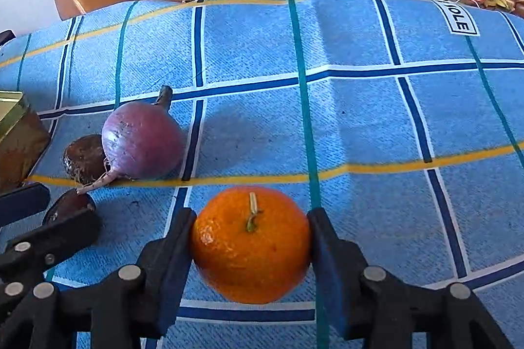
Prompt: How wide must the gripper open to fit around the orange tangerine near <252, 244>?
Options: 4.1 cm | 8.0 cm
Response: 4.1 cm

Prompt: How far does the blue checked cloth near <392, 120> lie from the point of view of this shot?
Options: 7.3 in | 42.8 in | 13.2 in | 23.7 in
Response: 7.3 in

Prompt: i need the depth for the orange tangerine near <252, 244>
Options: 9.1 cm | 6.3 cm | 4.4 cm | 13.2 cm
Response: 9.1 cm

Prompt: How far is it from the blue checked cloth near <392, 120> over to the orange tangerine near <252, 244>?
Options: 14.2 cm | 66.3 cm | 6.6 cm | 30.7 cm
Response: 14.2 cm

